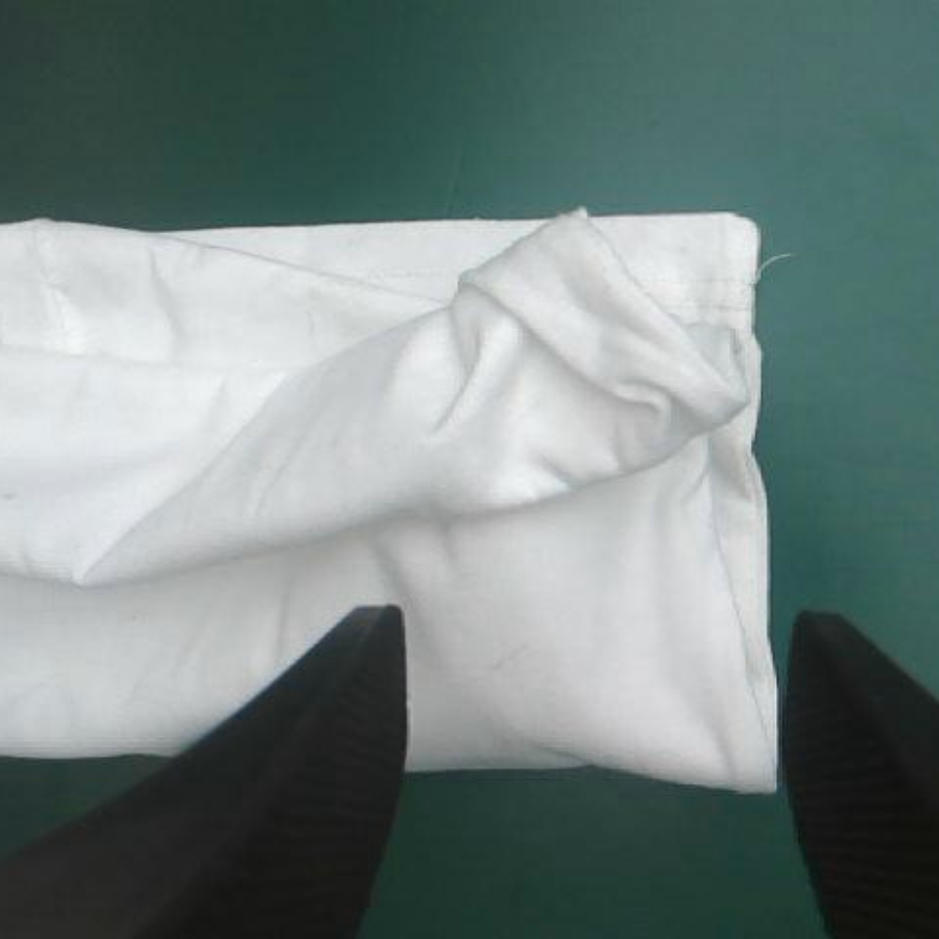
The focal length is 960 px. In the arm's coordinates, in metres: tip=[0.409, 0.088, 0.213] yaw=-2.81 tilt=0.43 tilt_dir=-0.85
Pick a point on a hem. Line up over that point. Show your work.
Hem: pixel (752, 488)
Going straight down, the gripper lands at: (660, 585)
Offset right in the image: about 0.020 m
Offset up in the image: about 0.022 m
Image right, in the arm's axes = (cos(yaw), sin(yaw)) = (cos(-2.81), sin(-2.81)) = (-0.946, -0.326)
Image up, in the arm's axes = (-sin(yaw), cos(yaw)) = (0.326, -0.946)
Move = offset right * image right + offset up * image up = 0.020 * (-0.946, -0.326) + 0.022 * (0.326, -0.946) = (-0.012, -0.027) m
New position = tip + move = (0.409, 0.088) + (-0.012, -0.027) = (0.397, 0.061) m
Length of the move = sqrt((-0.012)^2 + (-0.027)^2) = 0.030 m
Lined up to begin with (within 0.02 m)? 0.030 >= 0.02, so no
